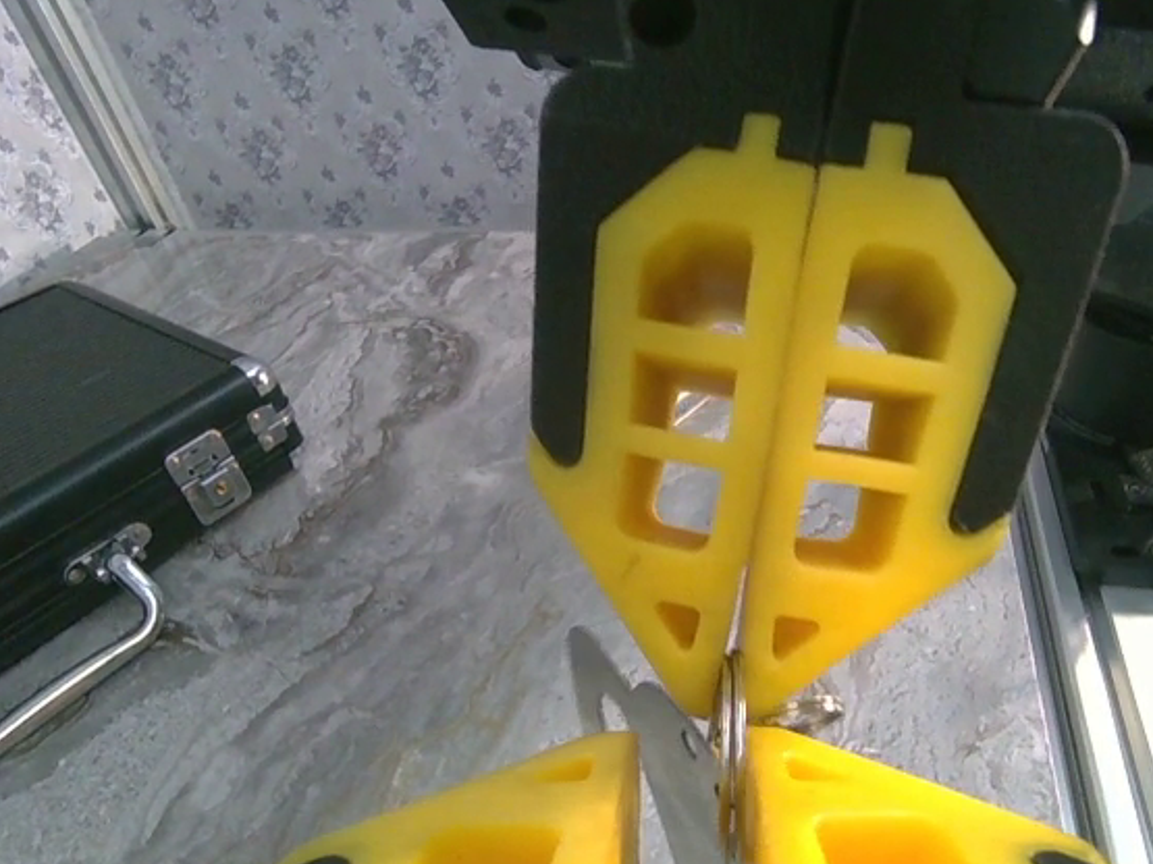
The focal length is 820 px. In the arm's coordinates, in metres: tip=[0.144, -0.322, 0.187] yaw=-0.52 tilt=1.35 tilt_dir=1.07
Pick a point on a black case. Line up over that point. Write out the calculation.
Black case: pixel (133, 420)
Going straight down, the gripper lands: below the image
Gap right in the image ≈ -0.248 m
Gap up in the image ≈ 0.236 m
Image right, in the arm's axes = (cos(yaw), sin(yaw)) = (cos(-0.52), sin(-0.52)) = (0.868, -0.497)
Image up, in the arm's axes = (-sin(yaw), cos(yaw)) = (0.497, 0.868)
Move = gap right · image right + gap up · image up = -0.248 · (0.868, -0.497) + 0.236 · (0.497, 0.868) = (-0.098, 0.328) m
Goal = tip + move = (0.144, -0.322) + (-0.098, 0.328) = (0.046, 0.006) m
Distance to move = √((-0.098)² + 0.328²) = 0.342 m
Already lined up (within 0.02 m)? 0.342 ≥ 0.02, so no
